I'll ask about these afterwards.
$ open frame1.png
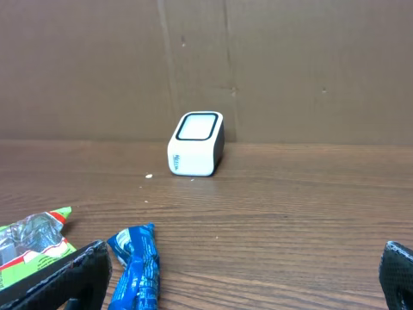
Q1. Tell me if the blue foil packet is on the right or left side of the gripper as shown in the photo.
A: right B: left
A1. B

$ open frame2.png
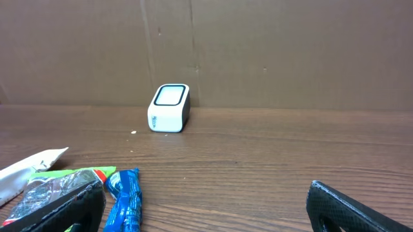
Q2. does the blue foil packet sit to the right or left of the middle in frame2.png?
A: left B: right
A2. A

